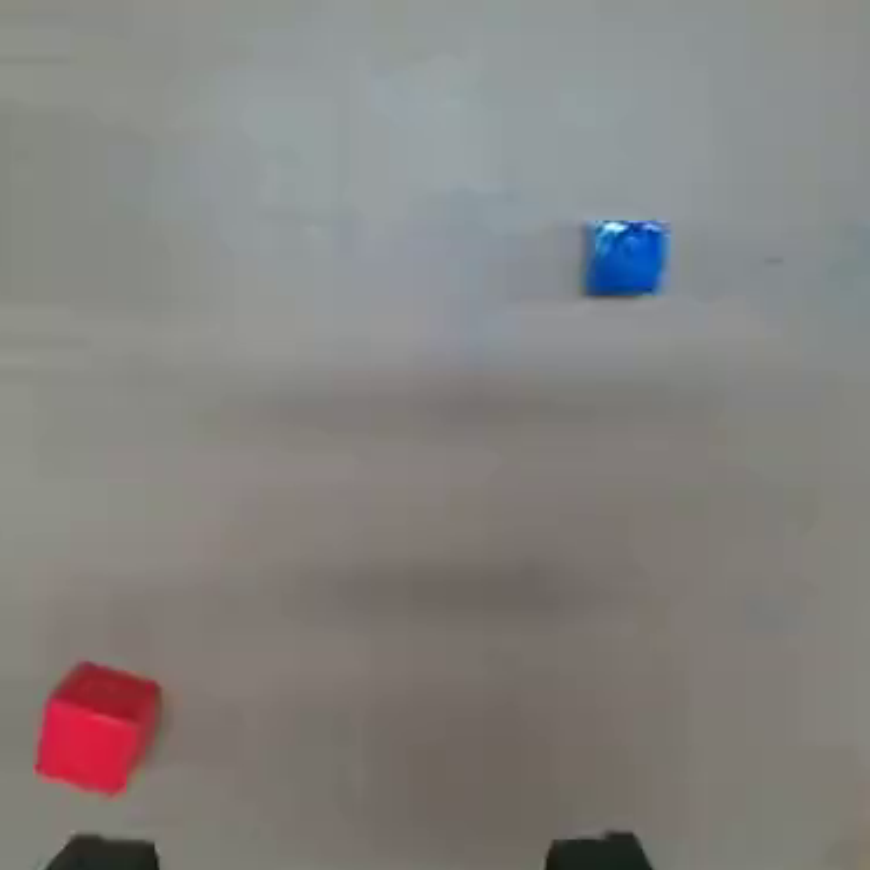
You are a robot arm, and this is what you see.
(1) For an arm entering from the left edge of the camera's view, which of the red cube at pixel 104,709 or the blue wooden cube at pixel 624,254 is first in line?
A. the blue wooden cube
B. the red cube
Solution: B
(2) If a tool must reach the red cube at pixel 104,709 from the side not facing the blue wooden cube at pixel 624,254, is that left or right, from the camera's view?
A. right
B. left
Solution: B
